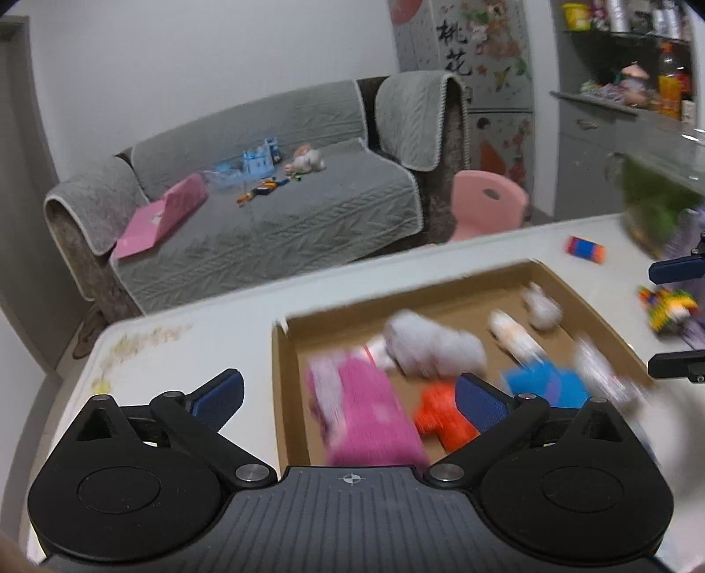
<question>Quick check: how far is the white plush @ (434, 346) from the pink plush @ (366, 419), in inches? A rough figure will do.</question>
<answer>Approx. 4 inches.</answer>
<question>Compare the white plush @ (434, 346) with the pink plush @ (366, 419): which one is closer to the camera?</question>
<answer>The pink plush.</answer>
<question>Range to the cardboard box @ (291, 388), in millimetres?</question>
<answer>Approx. 295 millimetres.</answer>
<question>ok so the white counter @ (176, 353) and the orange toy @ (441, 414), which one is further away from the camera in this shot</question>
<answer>The white counter.</answer>
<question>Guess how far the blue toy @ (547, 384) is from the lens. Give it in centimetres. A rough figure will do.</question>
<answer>Approx. 22 centimetres.</answer>
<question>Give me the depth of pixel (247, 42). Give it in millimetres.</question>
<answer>Approx. 1155 millimetres.</answer>
